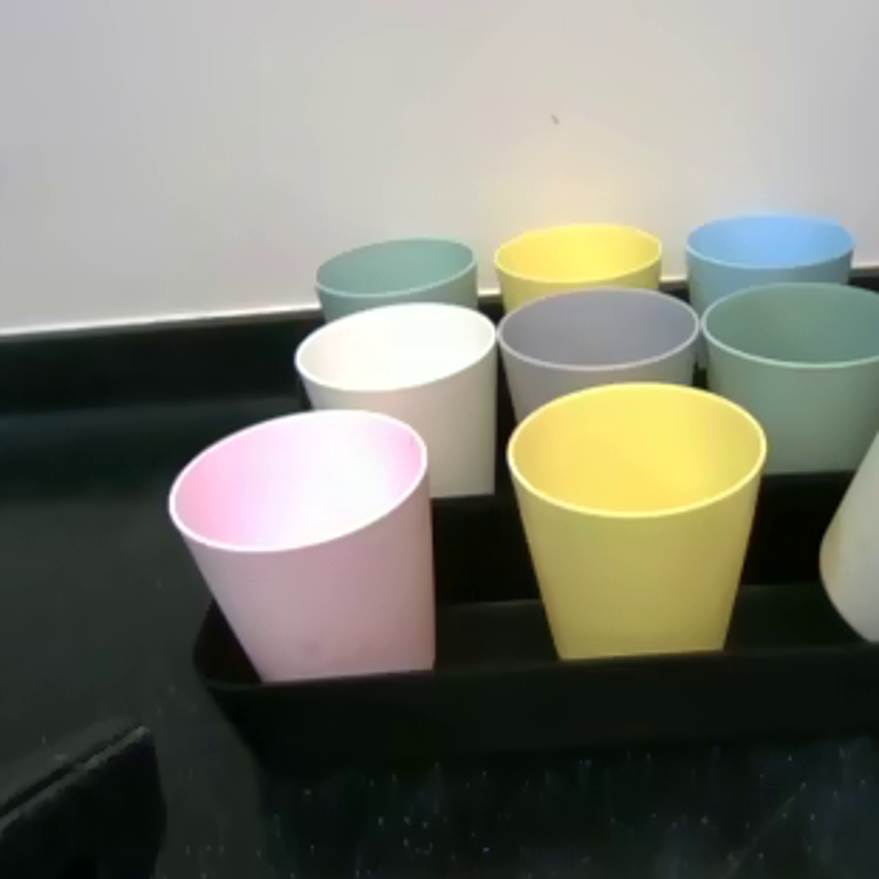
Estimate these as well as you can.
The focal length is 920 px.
Q1. Which way would a fan aimed from the pink cup at <301, 496> at the yellow cup at <634, 456> push the air, right or left as seen by the camera?
A1. right

Q2. Tap the pink cup at <301, 496> on its side farthest from the yellow cup at <634, 456>. Does it scoot left or right as the camera sees it?
A2. right

